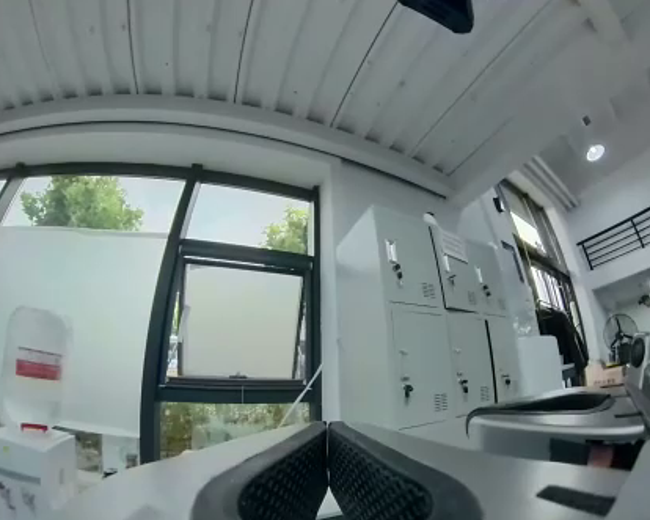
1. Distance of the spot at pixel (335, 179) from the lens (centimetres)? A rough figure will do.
166
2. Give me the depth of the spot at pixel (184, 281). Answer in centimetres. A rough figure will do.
134
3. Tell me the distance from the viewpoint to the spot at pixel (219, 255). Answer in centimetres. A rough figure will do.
139
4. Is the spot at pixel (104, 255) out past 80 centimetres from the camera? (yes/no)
yes
